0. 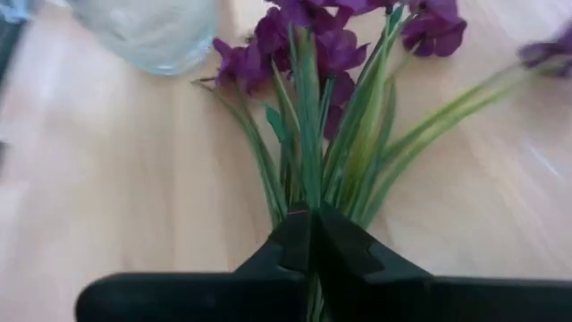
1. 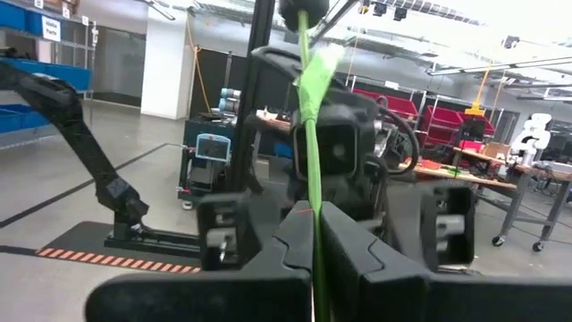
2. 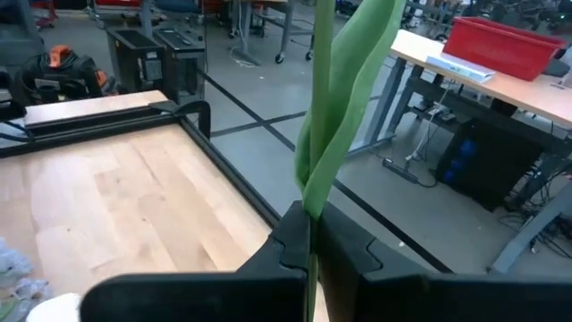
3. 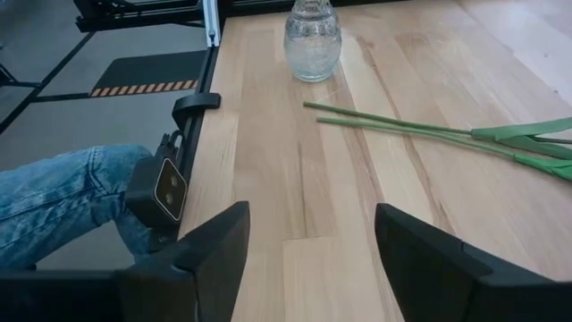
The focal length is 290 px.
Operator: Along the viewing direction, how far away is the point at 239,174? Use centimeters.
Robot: 29.3 cm
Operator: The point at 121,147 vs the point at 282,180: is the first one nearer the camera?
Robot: no
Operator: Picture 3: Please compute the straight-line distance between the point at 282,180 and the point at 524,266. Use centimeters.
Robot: 20.3 cm
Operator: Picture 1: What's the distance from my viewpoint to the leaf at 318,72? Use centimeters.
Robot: 12.9 cm
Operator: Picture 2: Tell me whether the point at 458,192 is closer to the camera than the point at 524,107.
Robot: no
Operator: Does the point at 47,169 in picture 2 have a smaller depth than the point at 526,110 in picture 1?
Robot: yes
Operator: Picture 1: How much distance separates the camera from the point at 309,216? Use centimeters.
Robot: 9.0 cm
